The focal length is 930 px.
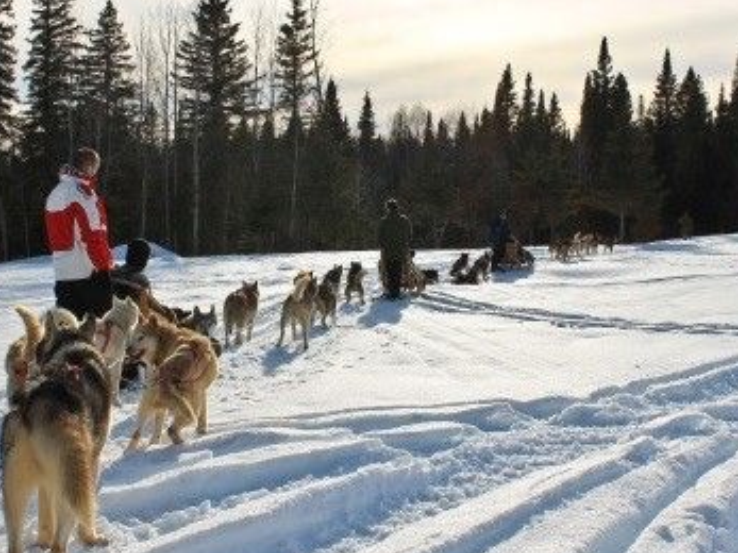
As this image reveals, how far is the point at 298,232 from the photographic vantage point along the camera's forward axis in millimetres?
39072

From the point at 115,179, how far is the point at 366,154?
3622 centimetres

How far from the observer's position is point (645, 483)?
5738mm

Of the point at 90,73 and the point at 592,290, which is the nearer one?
the point at 592,290

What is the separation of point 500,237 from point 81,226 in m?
17.1

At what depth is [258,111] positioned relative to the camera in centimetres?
4090

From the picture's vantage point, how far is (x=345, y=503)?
5.38 meters

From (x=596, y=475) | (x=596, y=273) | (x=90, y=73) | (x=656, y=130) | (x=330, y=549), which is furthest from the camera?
(x=656, y=130)

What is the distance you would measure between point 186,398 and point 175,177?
3364cm

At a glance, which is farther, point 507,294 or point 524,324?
point 507,294

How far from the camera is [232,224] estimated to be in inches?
1544

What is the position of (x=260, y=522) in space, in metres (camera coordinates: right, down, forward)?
(-0.57, 1.30, 4.93)

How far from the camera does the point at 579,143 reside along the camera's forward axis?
6516 centimetres

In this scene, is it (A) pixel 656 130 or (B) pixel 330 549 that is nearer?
(B) pixel 330 549

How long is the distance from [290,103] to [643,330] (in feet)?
97.2

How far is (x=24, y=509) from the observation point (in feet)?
12.9

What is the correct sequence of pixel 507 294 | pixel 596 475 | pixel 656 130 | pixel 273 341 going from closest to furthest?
pixel 596 475
pixel 273 341
pixel 507 294
pixel 656 130

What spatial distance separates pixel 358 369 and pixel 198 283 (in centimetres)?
937

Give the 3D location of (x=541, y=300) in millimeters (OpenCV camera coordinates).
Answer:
(3130, 440, 17061)

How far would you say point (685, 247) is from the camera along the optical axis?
31.7 metres

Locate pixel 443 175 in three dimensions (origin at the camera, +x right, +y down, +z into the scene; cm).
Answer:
(403, -550, 5052)

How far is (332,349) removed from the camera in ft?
36.8

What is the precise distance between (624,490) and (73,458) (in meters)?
3.30
